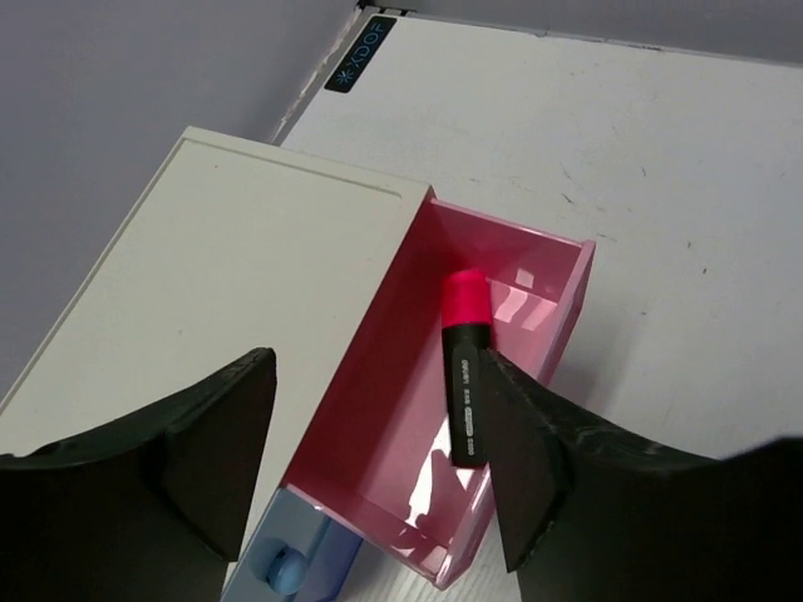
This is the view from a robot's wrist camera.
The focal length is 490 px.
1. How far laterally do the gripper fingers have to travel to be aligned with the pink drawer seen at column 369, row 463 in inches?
0.3 inches left to line up with the pink drawer seen at column 369, row 463.
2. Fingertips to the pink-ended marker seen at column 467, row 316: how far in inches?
Around 4.5 inches, I'd say.
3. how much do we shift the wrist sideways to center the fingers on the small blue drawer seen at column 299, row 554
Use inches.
Probably 1.5 inches left.
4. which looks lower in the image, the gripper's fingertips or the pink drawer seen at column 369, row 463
The pink drawer seen at column 369, row 463 is lower in the image.
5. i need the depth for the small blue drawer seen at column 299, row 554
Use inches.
Somewhere near 9.0 inches.
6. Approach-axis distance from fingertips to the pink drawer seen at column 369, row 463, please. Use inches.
0.9 inches along the approach axis.
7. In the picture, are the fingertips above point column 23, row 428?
Yes.
